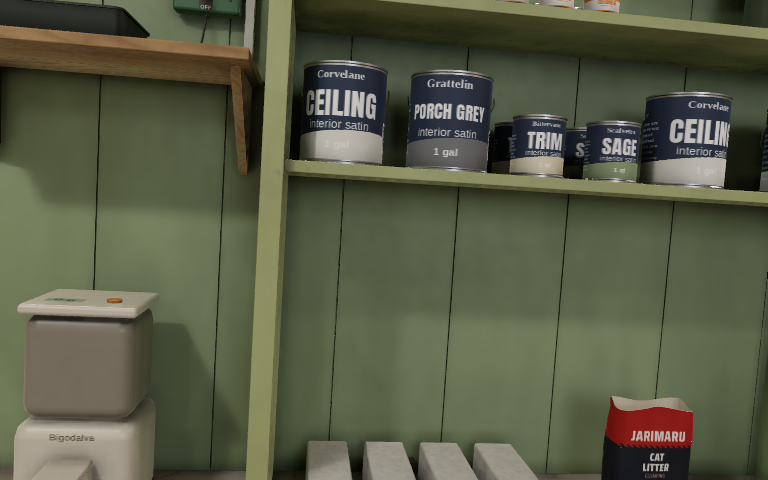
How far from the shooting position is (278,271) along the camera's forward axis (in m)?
1.17

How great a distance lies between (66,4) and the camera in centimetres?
111.3

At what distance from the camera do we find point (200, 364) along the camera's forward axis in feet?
4.74

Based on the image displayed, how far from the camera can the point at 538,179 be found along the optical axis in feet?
3.99

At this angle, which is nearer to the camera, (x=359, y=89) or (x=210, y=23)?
(x=359, y=89)

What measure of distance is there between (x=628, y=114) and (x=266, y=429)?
3.570ft

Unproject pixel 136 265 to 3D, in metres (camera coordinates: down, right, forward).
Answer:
(0.057, -0.549, 1.412)

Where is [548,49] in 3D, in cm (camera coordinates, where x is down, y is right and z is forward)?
(-43.1, 37.2, 143.7)

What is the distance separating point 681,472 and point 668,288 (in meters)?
0.44

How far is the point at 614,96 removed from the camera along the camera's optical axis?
1.51 meters

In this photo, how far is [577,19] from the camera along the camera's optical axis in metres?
1.20

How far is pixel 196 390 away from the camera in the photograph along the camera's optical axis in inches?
57.01

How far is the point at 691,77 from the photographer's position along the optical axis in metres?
1.53

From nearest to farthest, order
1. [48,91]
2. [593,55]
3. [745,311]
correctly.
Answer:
1. [48,91]
2. [593,55]
3. [745,311]

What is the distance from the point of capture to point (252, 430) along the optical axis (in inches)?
45.98

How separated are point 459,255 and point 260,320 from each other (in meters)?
0.54

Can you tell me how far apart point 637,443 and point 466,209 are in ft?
2.04

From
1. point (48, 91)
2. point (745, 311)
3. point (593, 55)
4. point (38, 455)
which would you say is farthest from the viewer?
point (745, 311)

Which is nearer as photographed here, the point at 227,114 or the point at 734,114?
the point at 227,114

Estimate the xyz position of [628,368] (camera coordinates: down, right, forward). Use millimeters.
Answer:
(317, 603, 1569)

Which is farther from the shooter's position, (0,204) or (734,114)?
(734,114)

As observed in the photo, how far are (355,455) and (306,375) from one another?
227mm

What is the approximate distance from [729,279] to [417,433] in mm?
863
